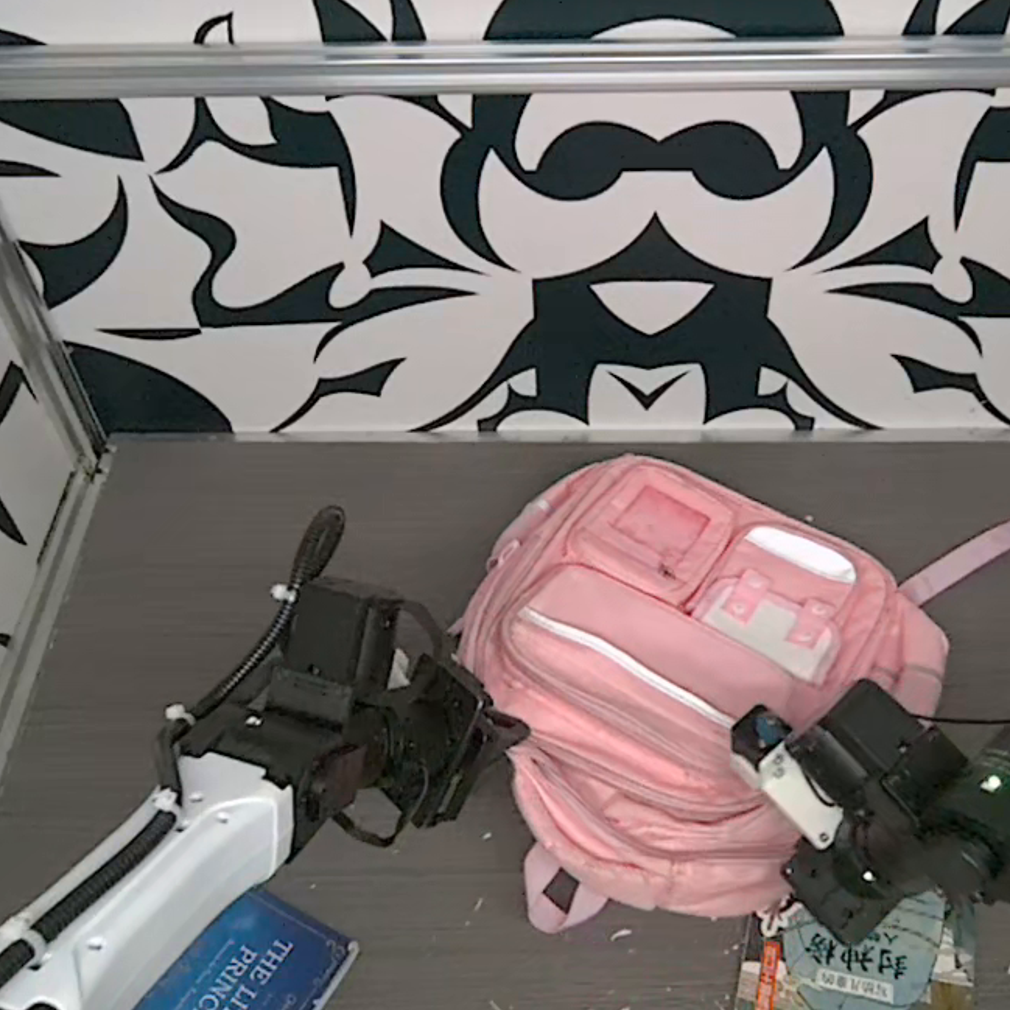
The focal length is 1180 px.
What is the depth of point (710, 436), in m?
1.308
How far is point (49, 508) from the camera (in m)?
1.246
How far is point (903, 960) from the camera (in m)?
0.887
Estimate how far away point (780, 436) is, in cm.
130.2
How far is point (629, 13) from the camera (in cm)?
94.1
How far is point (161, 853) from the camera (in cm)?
53.0
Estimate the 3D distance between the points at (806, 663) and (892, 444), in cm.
38.8
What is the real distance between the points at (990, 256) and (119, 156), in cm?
80.5
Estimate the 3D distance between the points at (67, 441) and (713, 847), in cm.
84.3
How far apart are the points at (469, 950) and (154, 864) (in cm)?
42.1
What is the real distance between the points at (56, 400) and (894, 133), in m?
0.857
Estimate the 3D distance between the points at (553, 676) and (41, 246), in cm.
66.5
